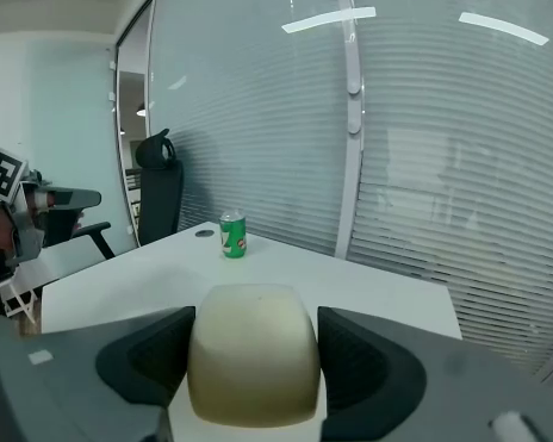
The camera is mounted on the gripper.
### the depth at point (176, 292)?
Maybe 12.4 inches.

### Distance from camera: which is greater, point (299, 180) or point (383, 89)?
Point (299, 180) is the more distant one.

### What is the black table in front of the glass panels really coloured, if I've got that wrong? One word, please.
White

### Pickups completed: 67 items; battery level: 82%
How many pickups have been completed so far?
67 items

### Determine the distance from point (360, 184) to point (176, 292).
About 19.3 inches apart.

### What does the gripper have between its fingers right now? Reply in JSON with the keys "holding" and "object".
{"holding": true, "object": "pale cream rounded object"}

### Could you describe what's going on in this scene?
A gripper is holding a pale, rounded object in front of a white table with a drinks can on it. Behind the table are glass panels with horizontal stripes, and a black office chair stands to the left. Part of another mechanical device shows at the left edge.

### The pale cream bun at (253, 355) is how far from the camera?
2.4 inches or so.

